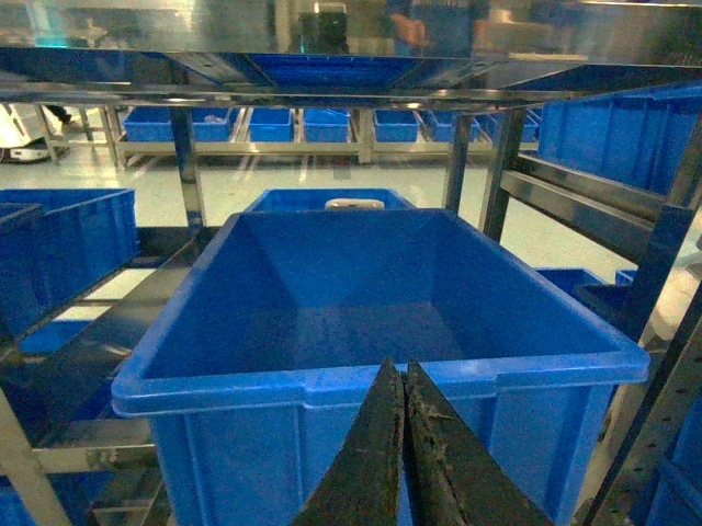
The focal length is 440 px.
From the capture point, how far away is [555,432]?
0.307 metres

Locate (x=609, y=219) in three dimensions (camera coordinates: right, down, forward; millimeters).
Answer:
(387, -80, 670)

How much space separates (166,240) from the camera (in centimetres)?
112.2

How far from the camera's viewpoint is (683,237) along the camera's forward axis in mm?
394

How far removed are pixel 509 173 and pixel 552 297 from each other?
2.392 feet

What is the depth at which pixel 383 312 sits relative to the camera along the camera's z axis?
0.737m

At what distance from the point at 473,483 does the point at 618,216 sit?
70.2 centimetres

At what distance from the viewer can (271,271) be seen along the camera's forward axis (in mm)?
721

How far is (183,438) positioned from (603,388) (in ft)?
0.907

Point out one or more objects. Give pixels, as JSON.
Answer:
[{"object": "shelf deck", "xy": [330, 65]}]

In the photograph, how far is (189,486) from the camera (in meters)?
0.286

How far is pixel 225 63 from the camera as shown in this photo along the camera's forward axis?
38.7 cm

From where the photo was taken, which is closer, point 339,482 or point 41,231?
point 339,482

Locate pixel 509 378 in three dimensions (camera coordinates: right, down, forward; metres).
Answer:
(0.093, 0.066, 0.268)

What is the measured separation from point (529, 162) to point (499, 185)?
89 millimetres

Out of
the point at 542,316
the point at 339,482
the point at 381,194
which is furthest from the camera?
the point at 381,194

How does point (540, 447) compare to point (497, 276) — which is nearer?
point (540, 447)

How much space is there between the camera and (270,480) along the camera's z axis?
0.290 meters
